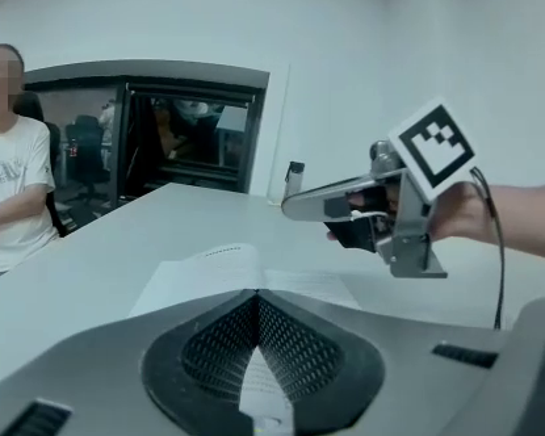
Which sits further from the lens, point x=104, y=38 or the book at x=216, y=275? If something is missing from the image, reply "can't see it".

point x=104, y=38

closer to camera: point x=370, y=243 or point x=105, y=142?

point x=370, y=243

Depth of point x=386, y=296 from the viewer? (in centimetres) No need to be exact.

35 centimetres

